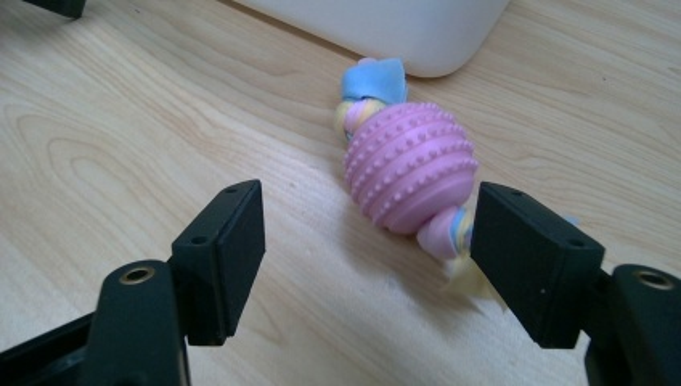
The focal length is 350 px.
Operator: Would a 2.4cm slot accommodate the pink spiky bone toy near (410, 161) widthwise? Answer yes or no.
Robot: no
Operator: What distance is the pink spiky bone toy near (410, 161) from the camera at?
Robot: Looks like 130mm.
